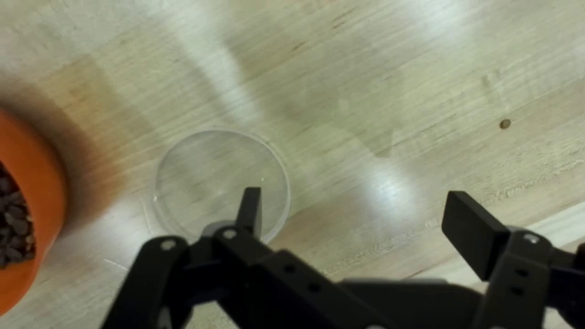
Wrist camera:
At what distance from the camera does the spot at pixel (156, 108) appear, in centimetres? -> 17.5 cm
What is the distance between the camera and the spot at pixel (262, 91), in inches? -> 6.9 in
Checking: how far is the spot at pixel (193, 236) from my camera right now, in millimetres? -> 200 mm
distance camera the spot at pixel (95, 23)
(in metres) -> 0.161 m
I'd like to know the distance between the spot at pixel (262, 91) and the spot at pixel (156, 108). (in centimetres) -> 5.5 cm
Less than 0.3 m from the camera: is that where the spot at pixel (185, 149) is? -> Yes
